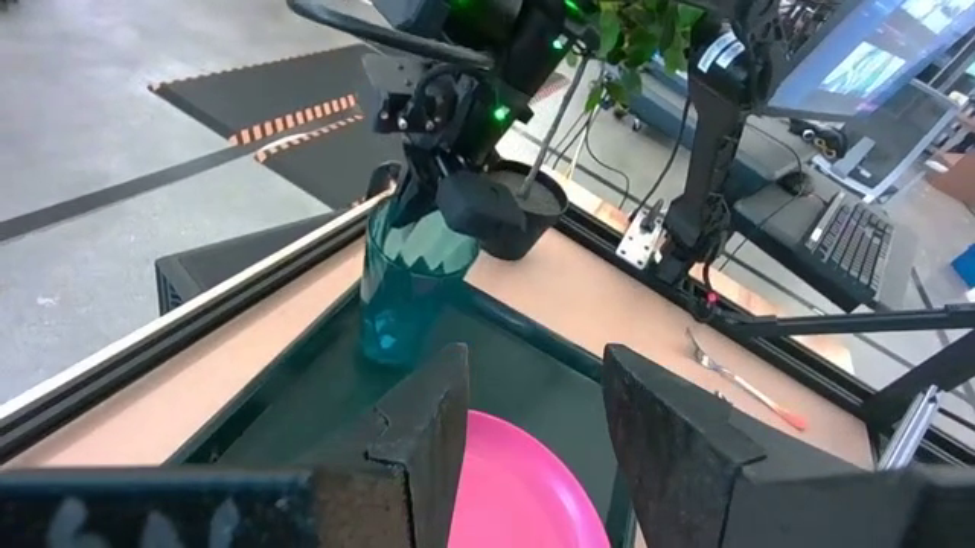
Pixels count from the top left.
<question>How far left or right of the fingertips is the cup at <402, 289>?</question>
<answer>3 inches left</answer>
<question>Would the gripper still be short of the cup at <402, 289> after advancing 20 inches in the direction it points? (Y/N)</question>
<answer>N</answer>
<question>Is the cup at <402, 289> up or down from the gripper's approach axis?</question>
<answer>down</answer>
